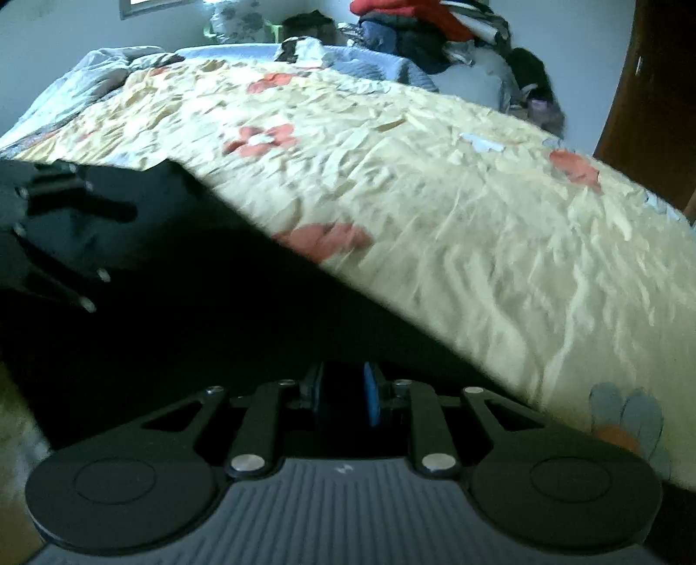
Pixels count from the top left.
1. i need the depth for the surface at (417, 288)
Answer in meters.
0.197m.
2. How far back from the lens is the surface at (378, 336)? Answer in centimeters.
17.1cm.
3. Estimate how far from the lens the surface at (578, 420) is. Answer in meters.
0.134m.
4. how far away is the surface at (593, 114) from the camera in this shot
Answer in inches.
55.0in.
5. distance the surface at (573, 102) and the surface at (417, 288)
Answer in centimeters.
224.4cm.
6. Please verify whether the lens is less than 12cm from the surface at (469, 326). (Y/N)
N.
